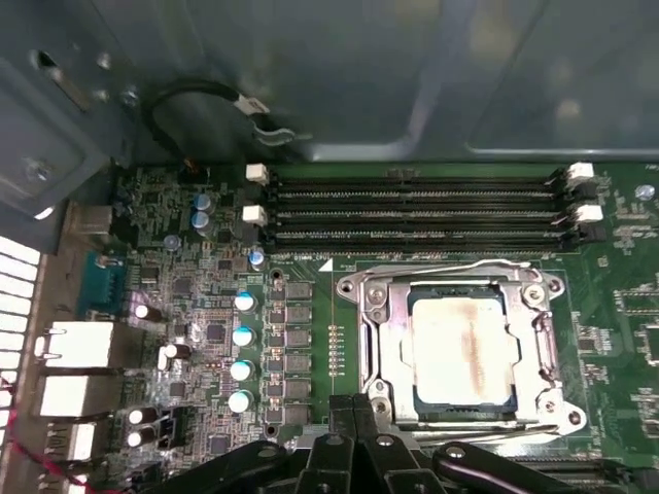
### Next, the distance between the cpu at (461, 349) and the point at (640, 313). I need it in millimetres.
approximately 86 mm

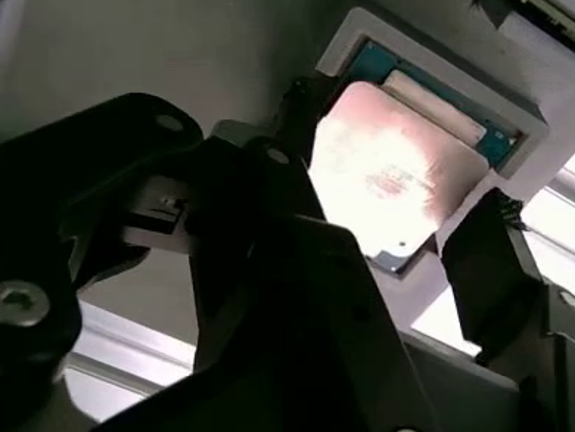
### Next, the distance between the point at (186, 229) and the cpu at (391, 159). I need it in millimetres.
approximately 58 mm

